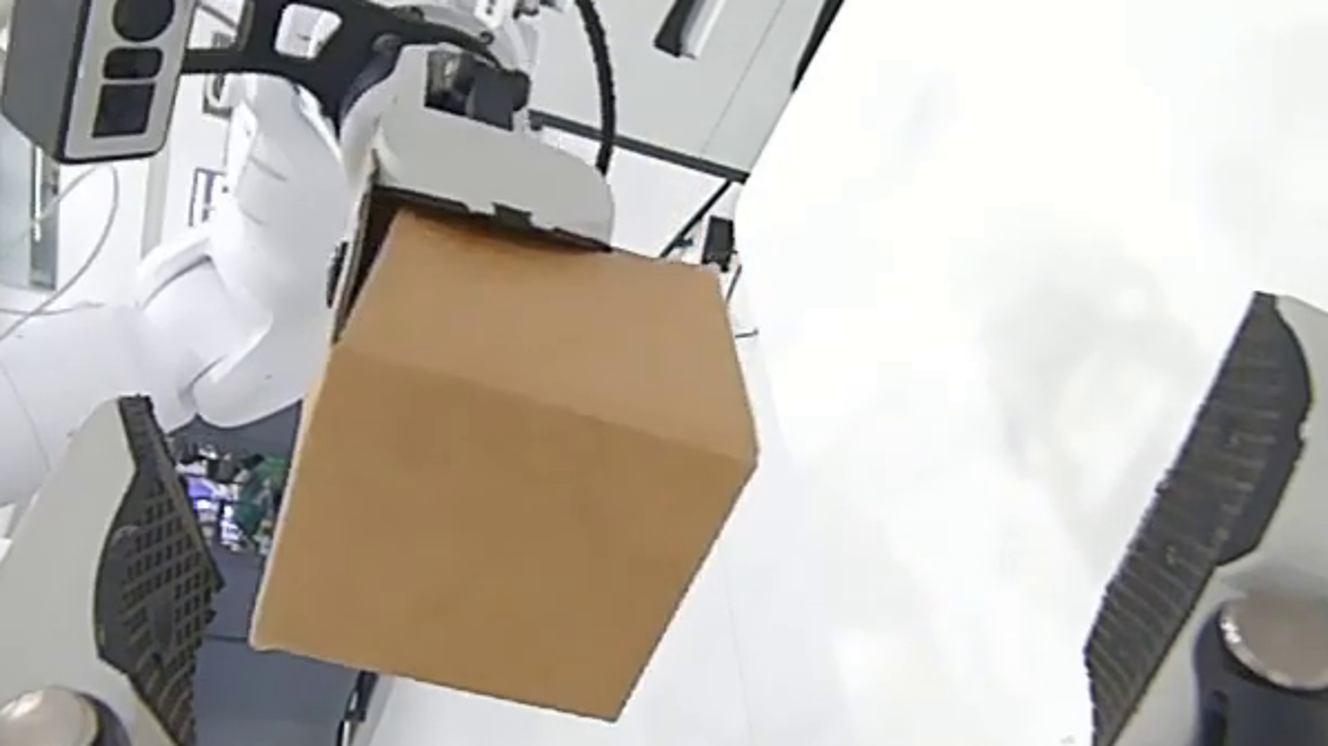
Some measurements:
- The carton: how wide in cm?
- About 8.0 cm.
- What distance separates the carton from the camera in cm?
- About 20.0 cm.
